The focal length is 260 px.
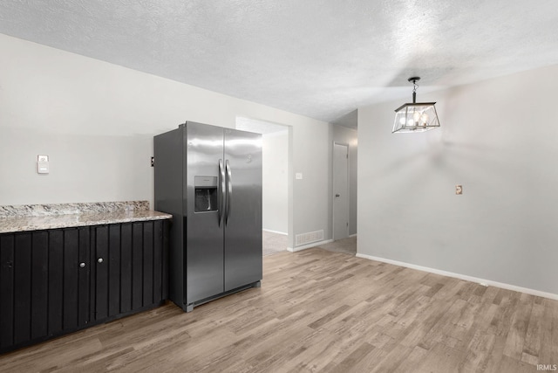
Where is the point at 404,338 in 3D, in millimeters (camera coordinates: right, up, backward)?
(1043, -1256, -2127)

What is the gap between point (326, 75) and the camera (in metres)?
3.13

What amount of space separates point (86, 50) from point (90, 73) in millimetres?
236

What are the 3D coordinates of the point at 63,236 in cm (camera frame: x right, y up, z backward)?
(-174, -40, -208)

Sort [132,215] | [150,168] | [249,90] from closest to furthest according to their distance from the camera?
1. [132,215]
2. [150,168]
3. [249,90]

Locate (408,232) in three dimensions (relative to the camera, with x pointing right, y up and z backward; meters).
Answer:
(2.00, -0.72, -3.98)

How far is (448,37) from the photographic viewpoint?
2.29 meters

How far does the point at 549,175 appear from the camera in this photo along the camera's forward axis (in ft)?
9.54

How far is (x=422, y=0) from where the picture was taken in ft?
5.96

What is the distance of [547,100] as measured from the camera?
2.92 m

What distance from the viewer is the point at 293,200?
4.84 meters

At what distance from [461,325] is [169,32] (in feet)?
12.0

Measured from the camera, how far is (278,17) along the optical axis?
2006 mm

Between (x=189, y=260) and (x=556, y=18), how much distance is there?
148 inches

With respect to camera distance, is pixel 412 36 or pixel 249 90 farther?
pixel 249 90

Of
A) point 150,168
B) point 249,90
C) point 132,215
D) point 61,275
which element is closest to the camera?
point 61,275

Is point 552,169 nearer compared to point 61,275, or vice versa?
point 61,275

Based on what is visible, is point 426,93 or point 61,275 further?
point 426,93

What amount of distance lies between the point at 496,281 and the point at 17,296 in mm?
4884

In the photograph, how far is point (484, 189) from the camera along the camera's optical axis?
10.9 feet

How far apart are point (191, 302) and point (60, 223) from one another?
134 cm

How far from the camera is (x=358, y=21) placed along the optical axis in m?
2.06

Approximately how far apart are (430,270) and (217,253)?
10.1 feet
